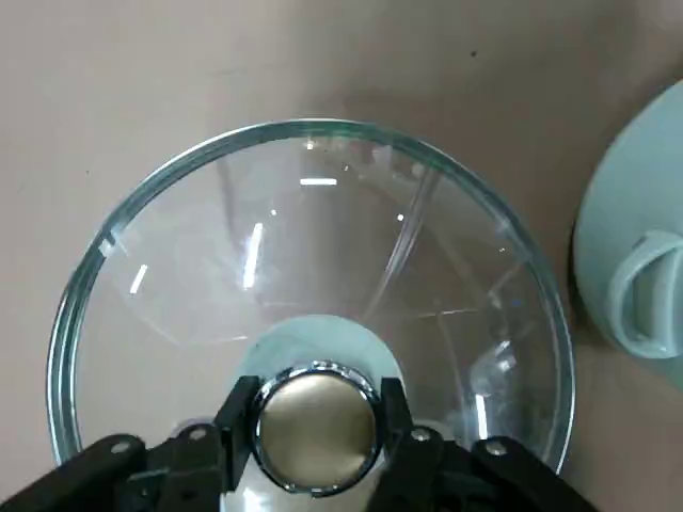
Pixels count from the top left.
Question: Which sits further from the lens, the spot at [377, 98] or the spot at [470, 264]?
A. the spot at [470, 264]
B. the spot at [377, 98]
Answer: B

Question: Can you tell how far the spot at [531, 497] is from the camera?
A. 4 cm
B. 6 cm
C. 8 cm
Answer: C

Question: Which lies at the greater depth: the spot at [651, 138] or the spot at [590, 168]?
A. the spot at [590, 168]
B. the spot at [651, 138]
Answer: A

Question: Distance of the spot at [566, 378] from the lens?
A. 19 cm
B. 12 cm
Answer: A

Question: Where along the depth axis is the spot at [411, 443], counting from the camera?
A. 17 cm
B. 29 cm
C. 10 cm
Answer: C

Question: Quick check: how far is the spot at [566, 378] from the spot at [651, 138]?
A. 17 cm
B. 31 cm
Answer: A

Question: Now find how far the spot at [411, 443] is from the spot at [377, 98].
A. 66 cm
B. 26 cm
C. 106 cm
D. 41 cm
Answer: B

